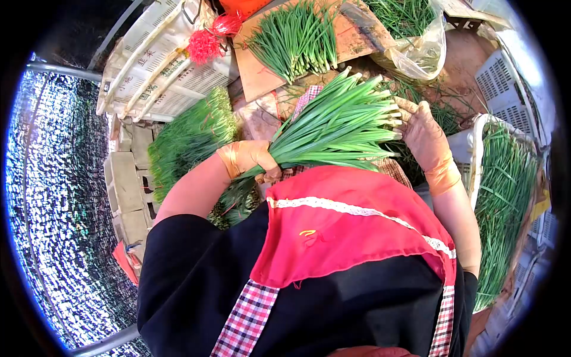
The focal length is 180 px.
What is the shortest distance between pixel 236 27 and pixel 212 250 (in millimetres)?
744

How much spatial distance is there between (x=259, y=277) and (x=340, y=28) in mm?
683

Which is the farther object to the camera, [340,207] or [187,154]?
[187,154]

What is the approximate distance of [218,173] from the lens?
30.8cm

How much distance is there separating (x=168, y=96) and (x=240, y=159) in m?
0.73

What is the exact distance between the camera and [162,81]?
59.2 centimetres

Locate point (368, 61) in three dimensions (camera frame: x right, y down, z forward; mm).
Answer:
(370, -500, 642)

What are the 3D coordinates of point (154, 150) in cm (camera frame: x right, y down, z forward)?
(-91.6, -15.8, 102.9)

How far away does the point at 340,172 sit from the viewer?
0.22 meters

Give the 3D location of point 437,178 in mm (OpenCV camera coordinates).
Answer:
(239, 8, 214)

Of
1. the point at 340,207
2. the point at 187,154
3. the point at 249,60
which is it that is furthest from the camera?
the point at 187,154

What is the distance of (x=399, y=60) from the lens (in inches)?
16.18

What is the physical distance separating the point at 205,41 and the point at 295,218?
0.62 metres

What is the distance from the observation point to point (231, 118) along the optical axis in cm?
85.9

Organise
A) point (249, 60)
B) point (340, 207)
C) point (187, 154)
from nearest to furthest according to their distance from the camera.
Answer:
point (340, 207), point (249, 60), point (187, 154)

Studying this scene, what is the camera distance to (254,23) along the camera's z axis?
563 millimetres

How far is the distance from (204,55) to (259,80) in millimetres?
230

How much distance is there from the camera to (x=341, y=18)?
1.460 feet

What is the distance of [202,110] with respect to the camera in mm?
885

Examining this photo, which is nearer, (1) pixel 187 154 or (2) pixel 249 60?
(2) pixel 249 60

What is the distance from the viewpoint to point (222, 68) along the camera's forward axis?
735 mm

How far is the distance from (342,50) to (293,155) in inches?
16.48
